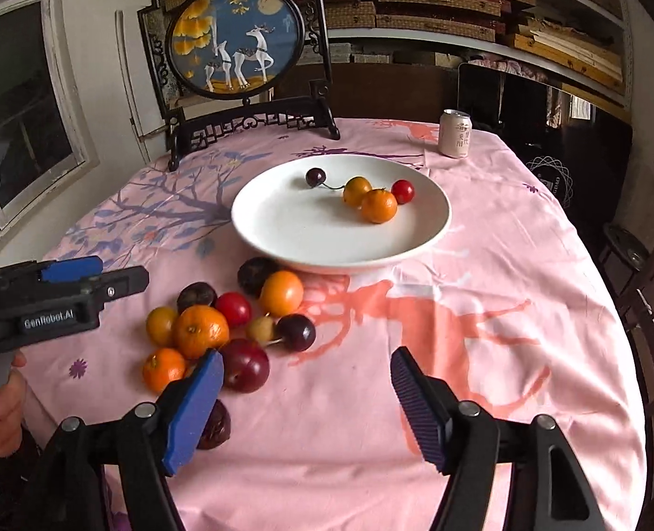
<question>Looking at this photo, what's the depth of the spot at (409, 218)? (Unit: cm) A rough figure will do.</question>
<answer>About 33 centimeters</answer>
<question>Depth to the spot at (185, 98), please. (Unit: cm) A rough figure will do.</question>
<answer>About 129 centimeters</answer>
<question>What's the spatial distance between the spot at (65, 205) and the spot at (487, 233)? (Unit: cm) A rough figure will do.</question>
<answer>About 148 centimeters</answer>
